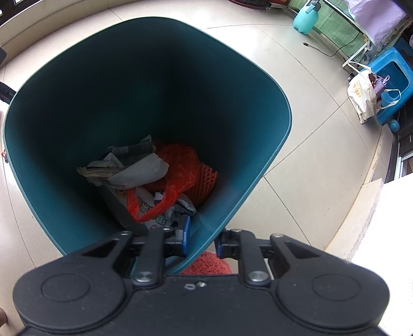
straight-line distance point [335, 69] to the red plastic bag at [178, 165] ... 42.7 inches
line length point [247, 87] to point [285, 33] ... 38.3 inches
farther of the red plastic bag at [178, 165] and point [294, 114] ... point [294, 114]
